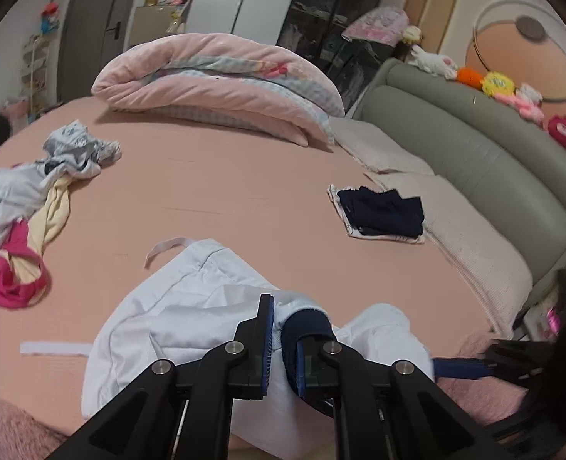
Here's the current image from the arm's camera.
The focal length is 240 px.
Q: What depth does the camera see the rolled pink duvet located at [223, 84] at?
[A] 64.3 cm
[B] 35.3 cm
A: [A]
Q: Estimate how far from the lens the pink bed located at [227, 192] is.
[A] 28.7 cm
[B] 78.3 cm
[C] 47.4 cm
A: [C]
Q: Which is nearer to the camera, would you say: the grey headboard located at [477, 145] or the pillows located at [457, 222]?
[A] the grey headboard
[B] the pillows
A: [B]
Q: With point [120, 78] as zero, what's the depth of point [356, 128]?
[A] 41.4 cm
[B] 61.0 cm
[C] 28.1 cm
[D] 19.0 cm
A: [B]
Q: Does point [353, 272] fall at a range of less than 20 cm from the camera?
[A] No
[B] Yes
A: [A]
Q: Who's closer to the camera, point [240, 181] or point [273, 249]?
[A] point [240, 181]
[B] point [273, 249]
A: [B]
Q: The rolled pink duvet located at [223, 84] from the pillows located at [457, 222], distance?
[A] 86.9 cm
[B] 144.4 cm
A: [A]
